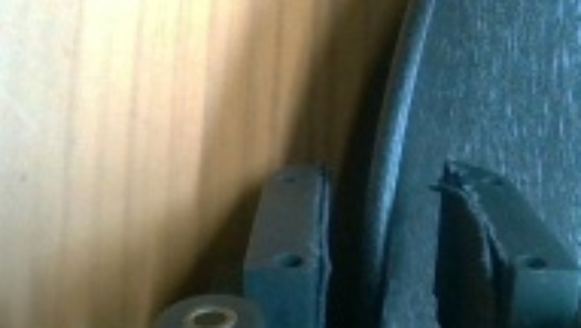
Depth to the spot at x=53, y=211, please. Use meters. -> 0.074
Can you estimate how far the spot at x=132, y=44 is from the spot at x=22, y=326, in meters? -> 0.035
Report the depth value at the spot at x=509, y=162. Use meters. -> 0.175
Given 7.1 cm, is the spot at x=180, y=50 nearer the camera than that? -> No
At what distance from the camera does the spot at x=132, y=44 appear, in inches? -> 3.3
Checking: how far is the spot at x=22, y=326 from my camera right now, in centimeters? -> 7.1
